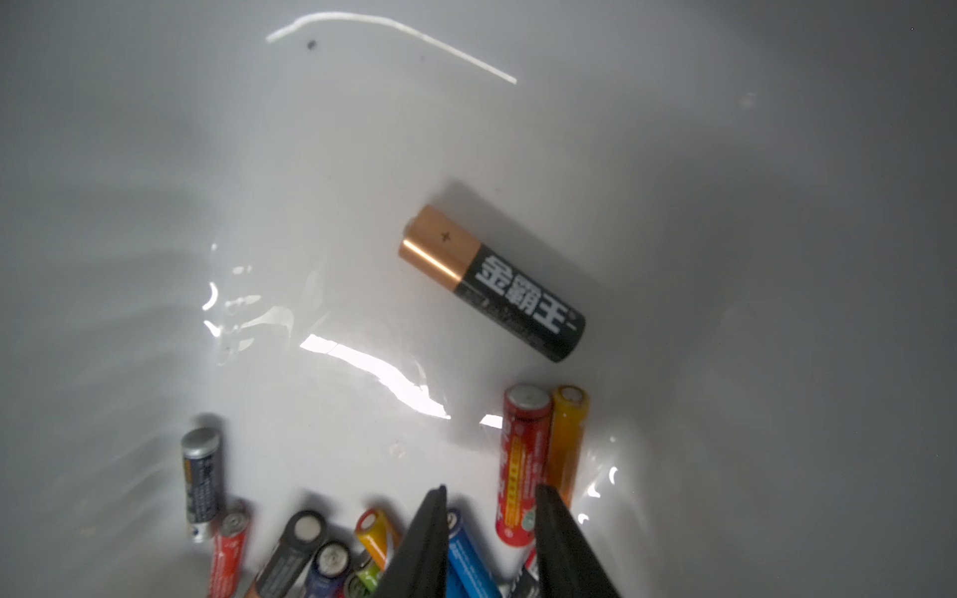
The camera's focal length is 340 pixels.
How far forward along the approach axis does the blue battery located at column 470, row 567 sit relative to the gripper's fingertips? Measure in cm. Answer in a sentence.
The remaining forward travel before the fingers are even with the blue battery located at column 470, row 567 is 0.7 centimetres.
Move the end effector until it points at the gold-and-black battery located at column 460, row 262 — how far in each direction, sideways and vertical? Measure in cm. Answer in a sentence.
The planar move that aligns the end effector with the gold-and-black battery located at column 460, row 262 is 0.6 centimetres left and 6.0 centimetres up.
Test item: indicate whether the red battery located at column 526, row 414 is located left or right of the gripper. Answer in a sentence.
To reach the red battery located at column 526, row 414, the hand has to go right.
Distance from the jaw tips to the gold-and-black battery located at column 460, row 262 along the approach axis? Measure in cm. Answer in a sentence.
The approach-axis offset between the TCP and the gold-and-black battery located at column 460, row 262 is 1.4 centimetres.
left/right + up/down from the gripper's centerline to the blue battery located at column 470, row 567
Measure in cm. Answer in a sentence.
For a straight-on approach to the blue battery located at column 470, row 567, shift the end effector 0.5 centimetres left and 4.6 centimetres down.
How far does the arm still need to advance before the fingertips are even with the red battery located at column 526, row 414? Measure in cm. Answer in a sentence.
The forward distance from the fingertips along the approach axis to the red battery located at column 526, row 414 is 1.0 centimetres.
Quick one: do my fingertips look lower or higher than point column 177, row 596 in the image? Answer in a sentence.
The fingertips are higher in the image.
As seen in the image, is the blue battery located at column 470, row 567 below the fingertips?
Yes.
